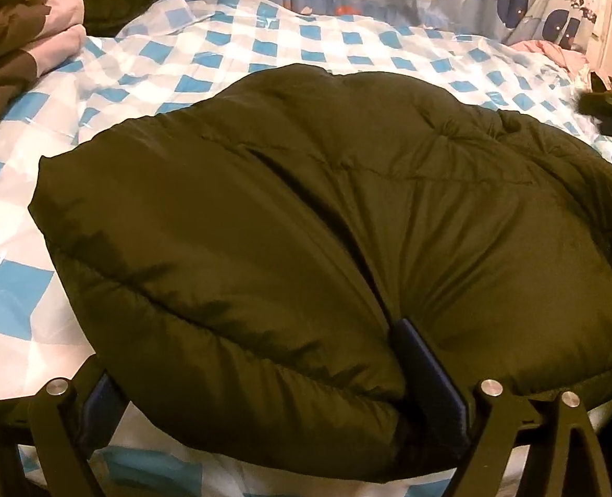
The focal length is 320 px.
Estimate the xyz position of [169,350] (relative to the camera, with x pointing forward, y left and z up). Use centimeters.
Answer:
(7.5, 3.5, -2.7)

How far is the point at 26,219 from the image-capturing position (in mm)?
176

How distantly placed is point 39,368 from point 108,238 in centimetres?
11.6

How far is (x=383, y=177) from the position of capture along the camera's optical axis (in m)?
0.137

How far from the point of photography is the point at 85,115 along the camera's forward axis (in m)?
0.269

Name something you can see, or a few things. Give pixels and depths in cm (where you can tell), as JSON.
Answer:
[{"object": "pink cloth", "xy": [550, 52]}, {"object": "dark olive puffer jacket", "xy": [326, 226], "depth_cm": 11.9}]

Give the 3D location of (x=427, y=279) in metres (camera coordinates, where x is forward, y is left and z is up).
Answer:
(0.118, -0.047, -0.012)

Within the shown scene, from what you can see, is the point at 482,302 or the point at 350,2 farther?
the point at 350,2

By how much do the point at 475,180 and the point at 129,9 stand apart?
31.81 inches

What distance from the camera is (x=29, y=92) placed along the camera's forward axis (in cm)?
23.2

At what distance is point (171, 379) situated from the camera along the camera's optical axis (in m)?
0.073

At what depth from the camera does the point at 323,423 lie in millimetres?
78

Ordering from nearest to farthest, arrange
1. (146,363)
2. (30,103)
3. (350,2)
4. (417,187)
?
(146,363) < (417,187) < (30,103) < (350,2)

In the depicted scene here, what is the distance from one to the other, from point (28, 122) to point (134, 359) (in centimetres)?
32.1

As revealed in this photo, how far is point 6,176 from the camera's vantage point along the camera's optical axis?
18.2 cm

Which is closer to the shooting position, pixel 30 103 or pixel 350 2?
pixel 30 103

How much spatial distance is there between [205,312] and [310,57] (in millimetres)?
703

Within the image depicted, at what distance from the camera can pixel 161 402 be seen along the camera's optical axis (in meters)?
0.072
